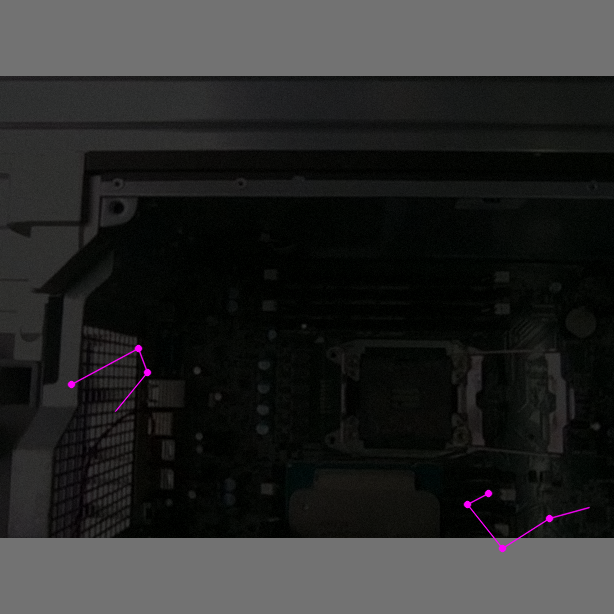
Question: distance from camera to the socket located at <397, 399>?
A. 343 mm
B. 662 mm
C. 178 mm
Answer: A.

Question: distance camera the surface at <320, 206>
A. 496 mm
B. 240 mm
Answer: B.

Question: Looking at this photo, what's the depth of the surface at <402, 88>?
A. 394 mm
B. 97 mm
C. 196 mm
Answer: A.

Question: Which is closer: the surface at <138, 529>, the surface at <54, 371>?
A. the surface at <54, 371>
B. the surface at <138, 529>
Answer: A.

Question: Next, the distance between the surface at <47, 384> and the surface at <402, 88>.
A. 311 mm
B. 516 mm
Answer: A.

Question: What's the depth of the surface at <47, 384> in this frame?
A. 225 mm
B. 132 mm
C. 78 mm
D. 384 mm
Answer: A.

